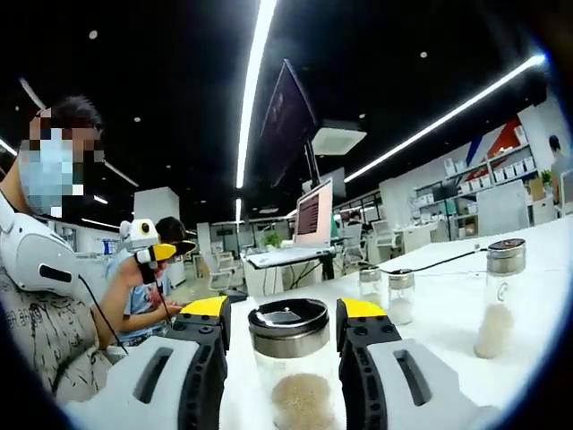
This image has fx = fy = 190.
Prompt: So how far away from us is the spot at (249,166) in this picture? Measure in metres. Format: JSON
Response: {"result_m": 4.26}

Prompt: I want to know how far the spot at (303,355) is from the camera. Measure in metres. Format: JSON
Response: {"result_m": 0.08}

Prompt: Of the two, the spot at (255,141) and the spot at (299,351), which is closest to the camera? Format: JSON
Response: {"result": "spot at (299,351)"}

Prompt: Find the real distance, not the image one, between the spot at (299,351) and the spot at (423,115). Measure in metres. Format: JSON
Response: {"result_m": 4.21}

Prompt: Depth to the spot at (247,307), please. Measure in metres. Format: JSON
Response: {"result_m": 0.46}

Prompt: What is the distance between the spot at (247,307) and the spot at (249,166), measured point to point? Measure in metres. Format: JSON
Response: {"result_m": 4.10}

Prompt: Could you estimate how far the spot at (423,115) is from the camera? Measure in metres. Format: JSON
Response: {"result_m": 2.57}

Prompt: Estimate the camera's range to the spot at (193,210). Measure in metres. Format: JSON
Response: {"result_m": 5.44}

